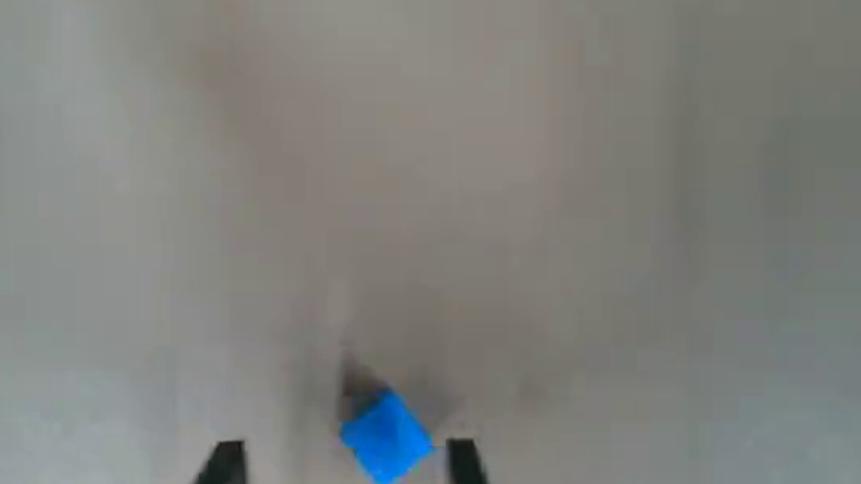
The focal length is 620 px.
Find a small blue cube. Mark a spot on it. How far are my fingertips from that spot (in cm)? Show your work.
Where the fingertips would meet: at (350, 462), depth ≈ 15.6 cm
Small blue cube: at (387, 438), depth ≈ 18.4 cm
Forward = object depth - fingertip depth = 18.4 - 15.6 = 2.8 cm
Right of the fingertips ≈ 1.0 cm
Down from the fingertips ≈ 0.3 cm
Straight-line distance = √(forward² + right² + down²) = √(2.8² + 1.0² + 0.3²) = 3.0 cm
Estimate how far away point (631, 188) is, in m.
0.203
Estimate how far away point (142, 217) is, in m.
0.202
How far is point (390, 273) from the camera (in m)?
0.200
